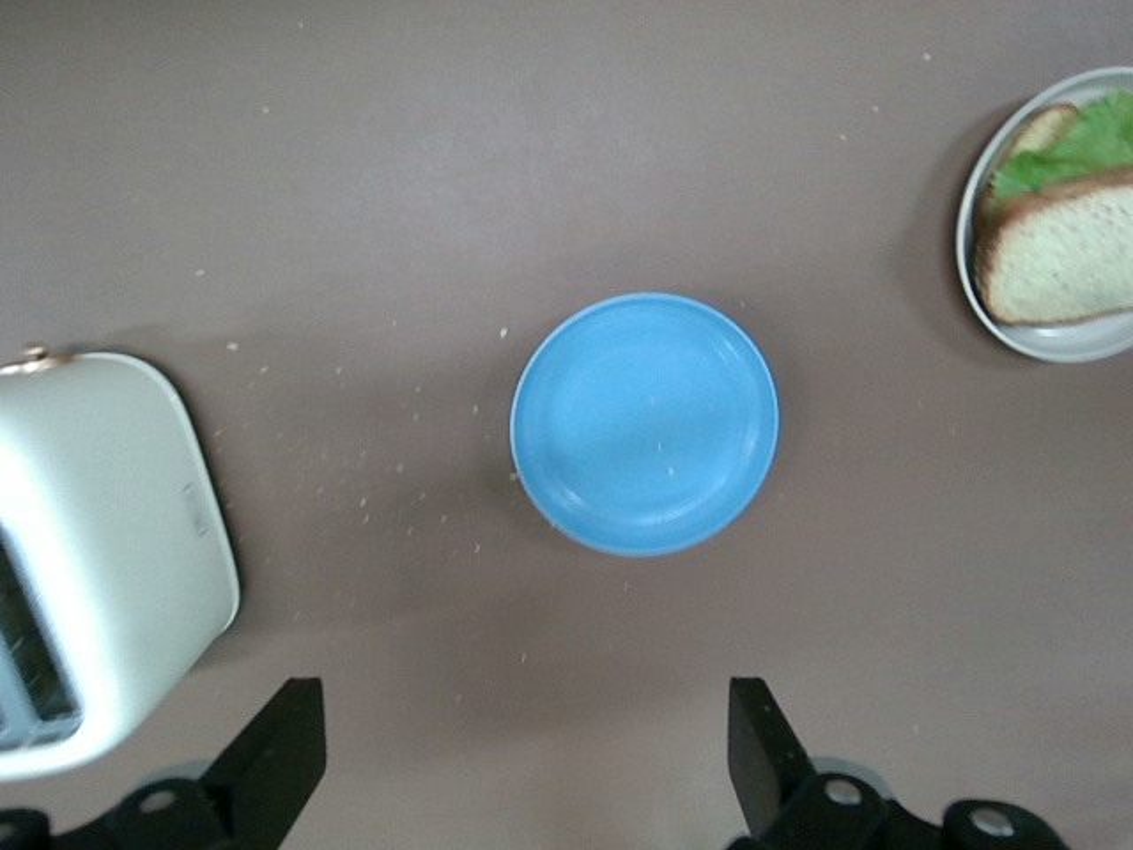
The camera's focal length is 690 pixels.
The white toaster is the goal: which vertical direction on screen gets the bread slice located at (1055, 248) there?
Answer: Down.
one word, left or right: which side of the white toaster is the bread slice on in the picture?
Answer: Right.
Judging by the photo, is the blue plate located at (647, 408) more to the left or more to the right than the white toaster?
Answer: Right.
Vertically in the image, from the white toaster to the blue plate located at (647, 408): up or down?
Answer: Up.
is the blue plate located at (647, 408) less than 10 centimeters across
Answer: No.
